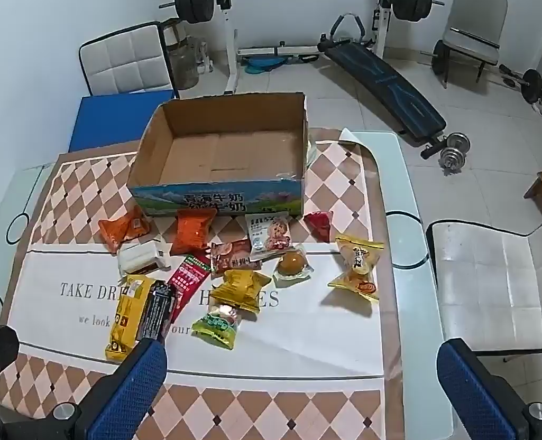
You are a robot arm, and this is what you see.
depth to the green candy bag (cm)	50.6
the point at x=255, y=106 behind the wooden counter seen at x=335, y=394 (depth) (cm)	No wooden counter in this image.
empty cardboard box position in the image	x=226, y=146
